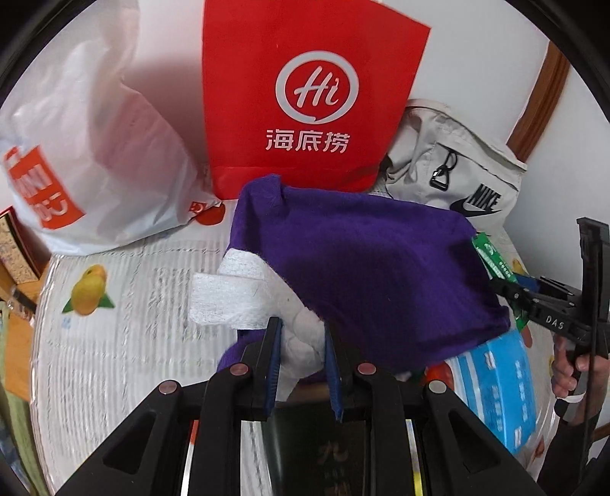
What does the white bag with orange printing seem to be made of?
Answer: It seems to be made of thin plastic.
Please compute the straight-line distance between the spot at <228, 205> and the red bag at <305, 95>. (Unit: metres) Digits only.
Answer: 0.168
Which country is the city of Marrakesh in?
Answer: Marrakesh is in Morocco.
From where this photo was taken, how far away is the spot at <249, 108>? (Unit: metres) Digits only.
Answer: 0.194
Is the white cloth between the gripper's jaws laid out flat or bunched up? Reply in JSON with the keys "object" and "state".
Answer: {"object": "white cloth", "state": "bunched up"}
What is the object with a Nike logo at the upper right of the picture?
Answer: It is a light-coloured fabric bag.
